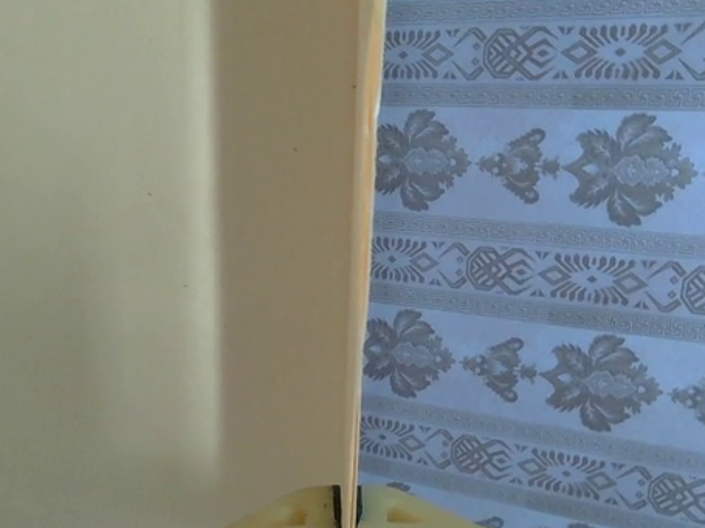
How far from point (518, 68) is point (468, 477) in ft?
0.960

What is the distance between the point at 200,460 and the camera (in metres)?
0.152

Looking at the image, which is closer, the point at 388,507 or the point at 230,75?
the point at 388,507

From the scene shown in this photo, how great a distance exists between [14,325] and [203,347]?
48 millimetres

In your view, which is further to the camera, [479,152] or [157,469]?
[479,152]

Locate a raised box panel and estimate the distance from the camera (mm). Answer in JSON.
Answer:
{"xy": [70, 223], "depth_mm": 145}

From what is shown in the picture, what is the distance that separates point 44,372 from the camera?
5.98 inches

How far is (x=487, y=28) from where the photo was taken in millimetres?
397

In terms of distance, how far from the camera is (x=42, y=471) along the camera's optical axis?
15.7 centimetres

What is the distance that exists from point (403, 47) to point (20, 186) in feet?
1.064

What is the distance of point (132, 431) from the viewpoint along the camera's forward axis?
0.152 m

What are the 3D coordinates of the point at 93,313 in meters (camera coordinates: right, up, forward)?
(-0.065, -0.012, 0.149)

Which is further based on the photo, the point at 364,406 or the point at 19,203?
the point at 364,406

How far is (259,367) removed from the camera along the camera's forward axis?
5.94 inches

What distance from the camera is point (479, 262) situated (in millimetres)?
423

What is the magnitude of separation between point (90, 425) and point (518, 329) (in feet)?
1.063

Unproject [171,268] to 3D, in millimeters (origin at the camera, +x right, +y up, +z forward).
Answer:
(-45, -1, 148)

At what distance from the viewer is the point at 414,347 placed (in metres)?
0.449
